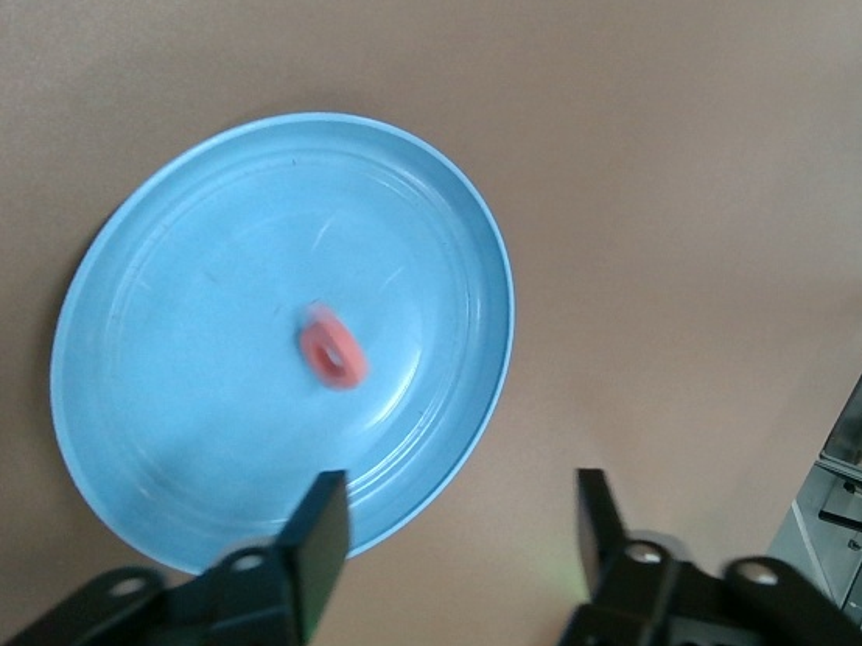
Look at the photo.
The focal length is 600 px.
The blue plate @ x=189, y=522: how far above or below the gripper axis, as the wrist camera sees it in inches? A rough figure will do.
2 in down

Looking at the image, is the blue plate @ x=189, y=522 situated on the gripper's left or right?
left

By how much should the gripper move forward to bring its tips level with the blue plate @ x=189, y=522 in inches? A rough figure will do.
roughly 3 in

